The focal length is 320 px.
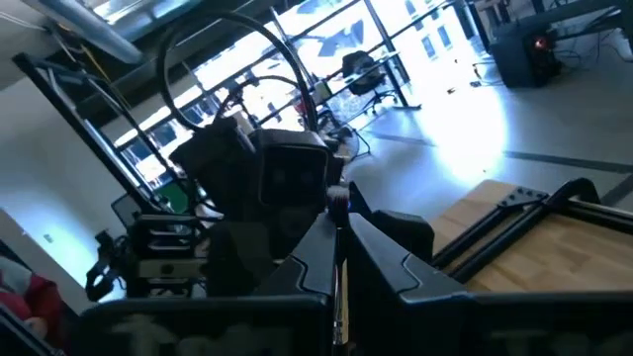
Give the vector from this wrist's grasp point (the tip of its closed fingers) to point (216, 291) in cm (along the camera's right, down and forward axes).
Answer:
(-6.3, 4.3, 6.1)

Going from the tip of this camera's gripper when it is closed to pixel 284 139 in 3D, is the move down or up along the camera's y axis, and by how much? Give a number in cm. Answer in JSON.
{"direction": "up", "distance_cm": 4.1}

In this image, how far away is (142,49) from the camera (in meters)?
3.92

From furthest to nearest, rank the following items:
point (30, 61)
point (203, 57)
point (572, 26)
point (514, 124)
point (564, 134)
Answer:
point (203, 57) → point (572, 26) → point (514, 124) → point (564, 134) → point (30, 61)

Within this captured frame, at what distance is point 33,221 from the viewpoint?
9.945 feet

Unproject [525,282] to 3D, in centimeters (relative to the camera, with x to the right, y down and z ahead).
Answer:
(31.1, 15.8, 46.9)

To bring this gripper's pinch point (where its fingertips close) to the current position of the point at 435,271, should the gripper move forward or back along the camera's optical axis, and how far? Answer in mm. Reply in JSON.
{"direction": "back", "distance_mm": 42}

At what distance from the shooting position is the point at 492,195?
660 millimetres

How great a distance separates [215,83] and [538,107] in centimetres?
373.1

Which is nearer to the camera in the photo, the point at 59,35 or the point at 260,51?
the point at 59,35

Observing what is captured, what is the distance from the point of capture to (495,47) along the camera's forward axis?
3150mm

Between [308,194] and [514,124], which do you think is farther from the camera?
[514,124]

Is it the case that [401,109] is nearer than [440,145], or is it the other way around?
[440,145]

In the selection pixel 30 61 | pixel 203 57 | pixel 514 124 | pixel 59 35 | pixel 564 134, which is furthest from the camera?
pixel 203 57

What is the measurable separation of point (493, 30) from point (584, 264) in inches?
143.12

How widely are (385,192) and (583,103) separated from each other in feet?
5.26

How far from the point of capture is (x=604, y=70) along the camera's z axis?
255.1 cm

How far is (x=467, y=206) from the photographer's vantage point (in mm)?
680

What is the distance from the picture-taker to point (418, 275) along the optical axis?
0.07 meters

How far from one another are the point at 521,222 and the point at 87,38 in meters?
3.29

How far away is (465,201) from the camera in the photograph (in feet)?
2.30

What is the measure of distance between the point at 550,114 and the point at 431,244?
9.499ft

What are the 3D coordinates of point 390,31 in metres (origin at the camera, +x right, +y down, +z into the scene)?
(1.067, -2.021, 4.507)

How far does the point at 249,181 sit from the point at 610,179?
6.873ft

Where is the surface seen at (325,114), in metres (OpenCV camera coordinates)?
(0.161, -0.846, 4.503)

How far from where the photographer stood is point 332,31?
449.6 cm

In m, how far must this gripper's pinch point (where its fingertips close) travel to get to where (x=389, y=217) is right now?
0.11
